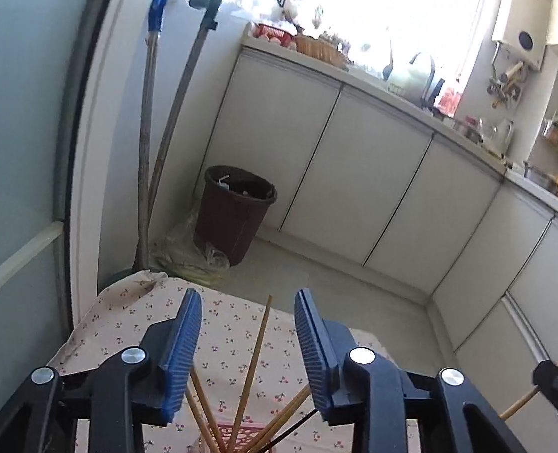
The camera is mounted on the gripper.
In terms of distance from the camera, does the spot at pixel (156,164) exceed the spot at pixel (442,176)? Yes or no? No.
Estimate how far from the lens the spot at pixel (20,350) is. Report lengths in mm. 260mm.
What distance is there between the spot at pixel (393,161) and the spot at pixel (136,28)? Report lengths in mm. 1054mm.
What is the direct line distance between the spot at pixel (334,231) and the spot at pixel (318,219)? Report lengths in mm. 86mm.
